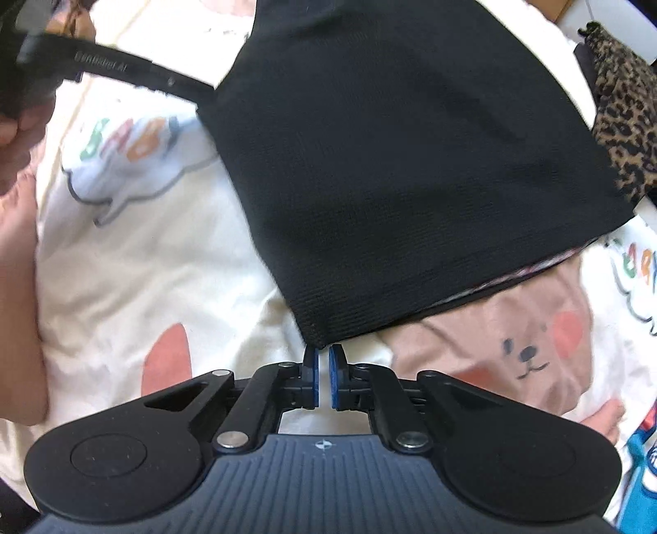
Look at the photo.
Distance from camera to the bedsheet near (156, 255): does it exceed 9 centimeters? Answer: Yep
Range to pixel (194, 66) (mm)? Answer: 221 millimeters
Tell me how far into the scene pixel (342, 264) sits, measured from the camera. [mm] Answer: 179 millimeters
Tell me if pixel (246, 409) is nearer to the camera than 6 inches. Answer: Yep
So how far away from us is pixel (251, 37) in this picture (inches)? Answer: 8 inches
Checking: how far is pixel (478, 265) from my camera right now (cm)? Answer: 18 centimeters
